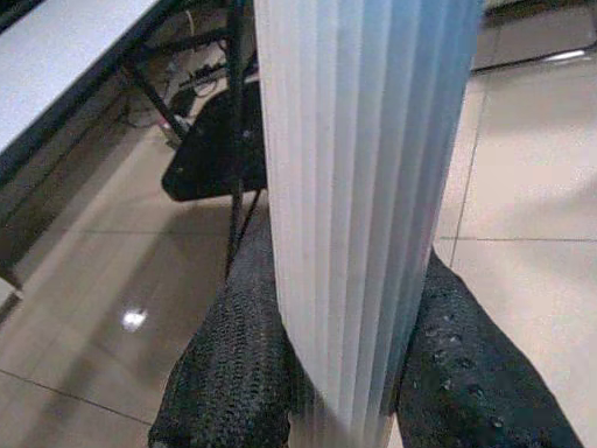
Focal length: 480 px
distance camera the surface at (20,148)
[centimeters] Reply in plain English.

The estimated depth of the surface at (20,148) from the camera is 53.1 cm.

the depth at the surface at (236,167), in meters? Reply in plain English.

The surface at (236,167) is at a depth of 0.796 m.

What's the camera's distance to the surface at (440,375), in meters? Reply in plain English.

Measured from the camera, the surface at (440,375) is 0.062 m away.

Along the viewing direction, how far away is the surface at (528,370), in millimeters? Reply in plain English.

The estimated depth of the surface at (528,370) from the camera is 65 mm.

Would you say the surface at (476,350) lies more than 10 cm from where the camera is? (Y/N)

N

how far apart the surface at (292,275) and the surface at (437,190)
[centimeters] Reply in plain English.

Measured point to point, the surface at (292,275) and the surface at (437,190) are 2.1 cm apart.

